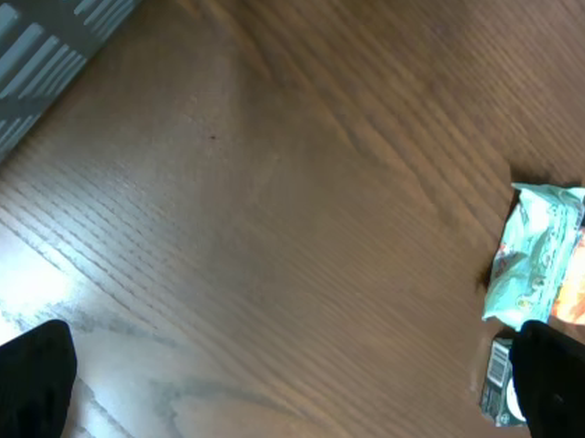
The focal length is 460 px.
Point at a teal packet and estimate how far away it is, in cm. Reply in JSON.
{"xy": [542, 228], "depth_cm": 33.0}
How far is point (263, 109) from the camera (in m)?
0.302
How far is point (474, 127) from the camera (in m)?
0.340
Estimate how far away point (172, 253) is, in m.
0.300
